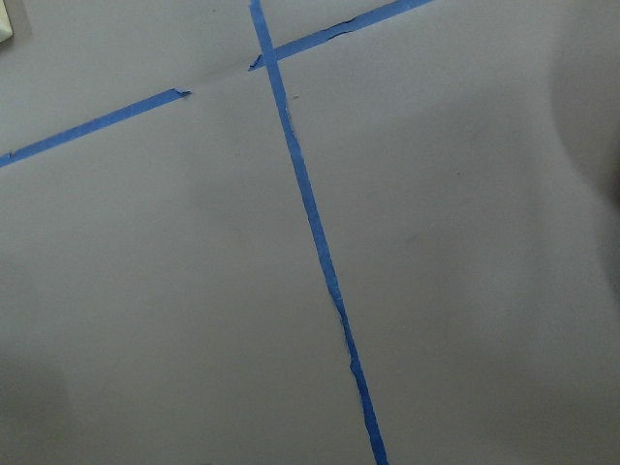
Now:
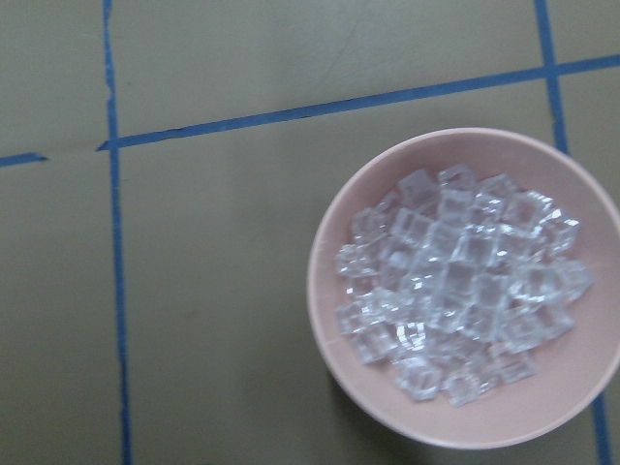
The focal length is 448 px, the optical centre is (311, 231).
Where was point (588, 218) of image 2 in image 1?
out of view
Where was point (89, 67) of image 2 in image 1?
out of view
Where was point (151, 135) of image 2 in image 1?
[315, 35]
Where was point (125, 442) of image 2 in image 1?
[358, 394]
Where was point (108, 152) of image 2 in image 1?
[265, 68]
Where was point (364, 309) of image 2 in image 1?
out of view
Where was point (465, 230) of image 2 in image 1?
out of view
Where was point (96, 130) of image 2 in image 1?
[245, 45]
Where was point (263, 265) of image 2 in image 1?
[491, 164]
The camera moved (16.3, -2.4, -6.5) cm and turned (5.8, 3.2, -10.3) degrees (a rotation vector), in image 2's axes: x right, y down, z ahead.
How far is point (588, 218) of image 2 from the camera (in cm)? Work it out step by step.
Same point in image 1: out of view, so can't triangulate
Depth by eye ≈ 29.8 cm
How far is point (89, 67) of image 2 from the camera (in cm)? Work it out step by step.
Same point in image 1: out of view, so can't triangulate
Depth by eye ≈ 45.1 cm
